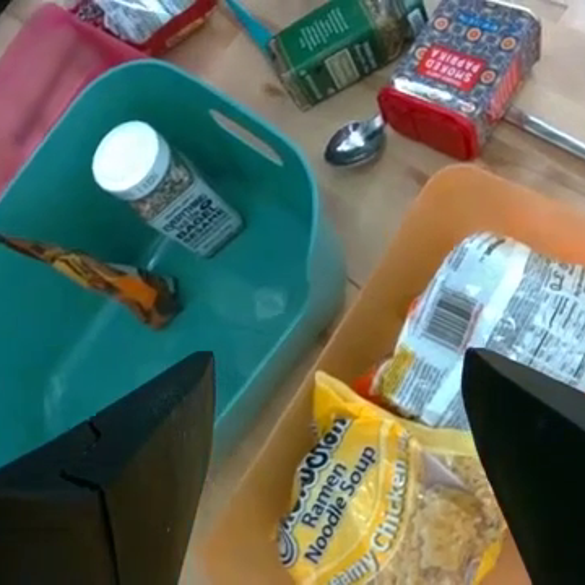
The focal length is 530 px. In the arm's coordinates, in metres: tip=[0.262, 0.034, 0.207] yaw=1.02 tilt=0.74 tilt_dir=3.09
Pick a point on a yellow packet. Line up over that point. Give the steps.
Yellow packet: pixel (392, 520)
Spot straight below the gripper: (474, 417)
Error right in the picture: about -0.038 m
Error up in the picture: about -0.051 m
Picture right, in the arm's axes = (cos(yaw), sin(yaw)) = (cos(1.02), sin(1.02)) = (0.523, 0.852)
Picture up, in the arm's axes = (-sin(yaw), cos(yaw)) = (-0.852, 0.523)
Move = error right * picture right + error up * picture up = -0.038 * (0.523, 0.852) + (-0.051) * (-0.852, 0.523) = (0.024, -0.059) m
New position = tip + move = (0.262, 0.034) + (0.024, -0.059) = (0.286, -0.025) m
Length of the move = sqrt(0.024^2 + (-0.059)^2) = 0.064 m
Already lined up (within 0.02 m)? 0.064 >= 0.02, so no
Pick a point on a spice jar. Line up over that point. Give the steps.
Spice jar: pixel (143, 171)
Spot straight below the gripper: (474, 417)
Error right in the picture: about -0.150 m
Error up in the picture: about 0.130 m
Picture right, in the arm's axes = (cos(yaw), sin(yaw)) = (cos(1.02), sin(1.02)) = (0.523, 0.852)
Picture up, in the arm's axes = (-sin(yaw), cos(yaw)) = (-0.852, 0.523)
Move = error right * picture right + error up * picture up = -0.150 * (0.523, 0.852) + 0.130 * (-0.852, 0.523) = (-0.189, -0.060) m
New position = tip + move = (0.262, 0.034) + (-0.189, -0.060) = (0.073, -0.026) m
Length of the move = sqrt((-0.189)^2 + (-0.060)^2) = 0.198 m
Already lined up (within 0.02 m)? 0.198 >= 0.02, so no
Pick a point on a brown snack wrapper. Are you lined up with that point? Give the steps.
Brown snack wrapper: pixel (143, 290)
Spot straight below the gripper: (474, 417)
Error right in the picture: about -0.188 m
Error up in the picture: about 0.079 m
Picture right, in the arm's axes = (cos(yaw), sin(yaw)) = (cos(1.02), sin(1.02)) = (0.523, 0.852)
Picture up, in the arm's axes = (-sin(yaw), cos(yaw)) = (-0.852, 0.523)
Move = error right * picture right + error up * picture up = -0.188 * (0.523, 0.852) + 0.079 * (-0.852, 0.523) = (-0.166, -0.119) m
New position = tip + move = (0.262, 0.034) + (-0.166, -0.119) = (0.096, -0.085) m
Length of the move = sqrt((-0.166)^2 + (-0.119)^2) = 0.204 m
Lined up (within 0.02 m)? 0.204 >= 0.02, so no
